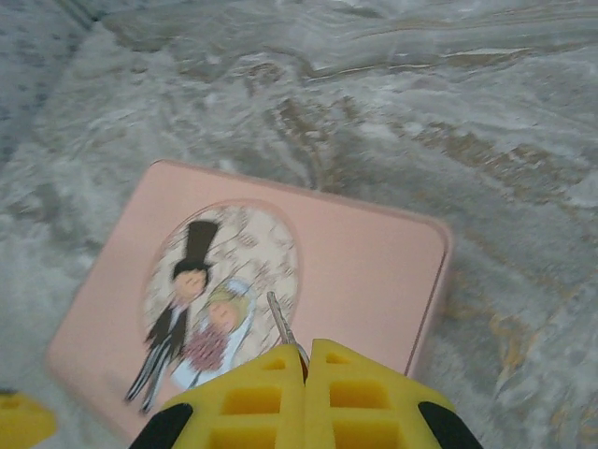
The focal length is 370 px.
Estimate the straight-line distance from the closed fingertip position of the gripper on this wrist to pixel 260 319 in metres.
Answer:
0.117

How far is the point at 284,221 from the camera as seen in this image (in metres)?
0.226

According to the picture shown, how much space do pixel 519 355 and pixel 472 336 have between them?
0.028 m

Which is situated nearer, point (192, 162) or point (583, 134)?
point (583, 134)

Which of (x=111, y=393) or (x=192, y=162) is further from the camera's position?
(x=192, y=162)

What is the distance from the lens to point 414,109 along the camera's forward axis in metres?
0.323

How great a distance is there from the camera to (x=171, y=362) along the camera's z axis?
0.219m

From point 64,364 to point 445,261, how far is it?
258 millimetres

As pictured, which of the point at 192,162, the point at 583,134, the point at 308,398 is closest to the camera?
the point at 308,398

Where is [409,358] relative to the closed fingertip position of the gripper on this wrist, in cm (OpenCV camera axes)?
(5.0, 2.7, 7.6)

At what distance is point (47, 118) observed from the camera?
23.03 inches

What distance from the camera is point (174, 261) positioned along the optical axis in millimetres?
248

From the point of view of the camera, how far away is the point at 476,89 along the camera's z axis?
0.307 meters

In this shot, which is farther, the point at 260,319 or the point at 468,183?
the point at 468,183

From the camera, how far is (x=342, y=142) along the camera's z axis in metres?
0.339

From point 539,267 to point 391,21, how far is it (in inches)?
11.07

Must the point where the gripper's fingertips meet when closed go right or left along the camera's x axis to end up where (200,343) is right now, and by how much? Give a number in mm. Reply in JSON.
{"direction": "left", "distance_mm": 60}

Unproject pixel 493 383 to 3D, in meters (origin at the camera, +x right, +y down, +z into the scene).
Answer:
(0.120, 0.098, 0.224)

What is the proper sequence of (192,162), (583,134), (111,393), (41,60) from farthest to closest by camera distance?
(41,60), (192,162), (583,134), (111,393)

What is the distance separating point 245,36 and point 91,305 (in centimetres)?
36.7

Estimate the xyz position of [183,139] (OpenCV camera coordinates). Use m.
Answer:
(-0.138, -0.100, 0.430)

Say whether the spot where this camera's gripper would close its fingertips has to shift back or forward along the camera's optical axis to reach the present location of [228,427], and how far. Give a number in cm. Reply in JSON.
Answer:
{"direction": "back", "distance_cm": 3.5}

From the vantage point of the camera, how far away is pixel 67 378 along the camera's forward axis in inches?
9.67

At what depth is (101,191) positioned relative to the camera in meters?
0.453

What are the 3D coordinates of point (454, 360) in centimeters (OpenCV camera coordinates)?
(10.1, 8.9, 23.7)

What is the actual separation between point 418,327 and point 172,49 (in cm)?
51.6

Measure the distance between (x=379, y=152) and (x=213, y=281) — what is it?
183 millimetres
